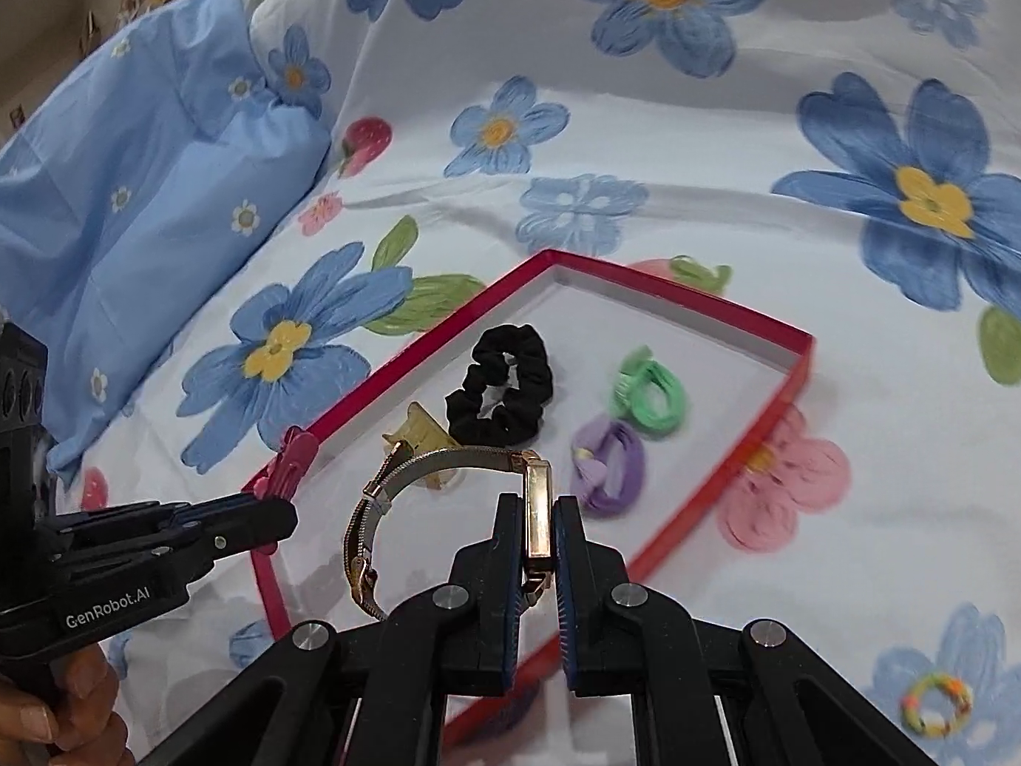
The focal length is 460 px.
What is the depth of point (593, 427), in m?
0.222
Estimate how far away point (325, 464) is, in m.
0.285
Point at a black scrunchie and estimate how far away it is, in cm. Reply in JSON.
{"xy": [512, 424], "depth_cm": 24.1}
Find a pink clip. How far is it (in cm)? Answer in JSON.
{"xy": [282, 474], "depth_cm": 17.6}
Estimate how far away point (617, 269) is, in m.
0.292
